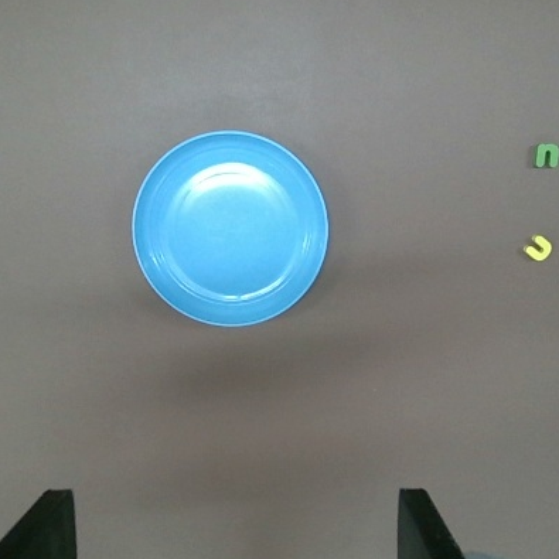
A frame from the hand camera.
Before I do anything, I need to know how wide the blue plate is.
0.196 m.
